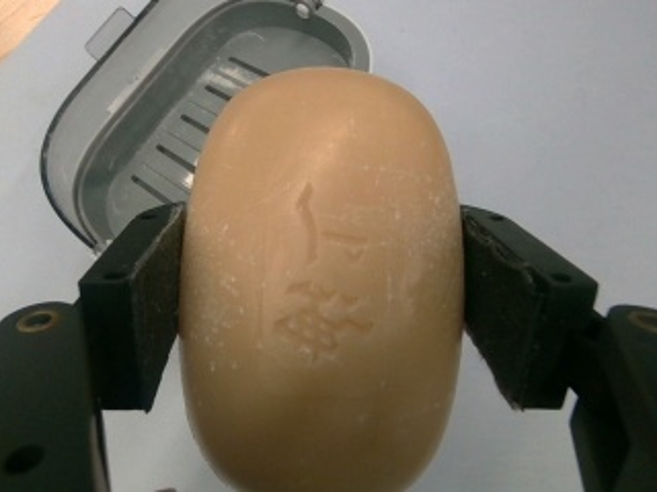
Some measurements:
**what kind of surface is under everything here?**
It's a plain, pale bluish-grey flat surface.

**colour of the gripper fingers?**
black

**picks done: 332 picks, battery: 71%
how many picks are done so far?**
332 picks are done so far.

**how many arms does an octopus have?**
eight

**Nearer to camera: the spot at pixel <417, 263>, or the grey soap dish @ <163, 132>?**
spot at pixel <417, 263>

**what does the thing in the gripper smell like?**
can't tell from a photo

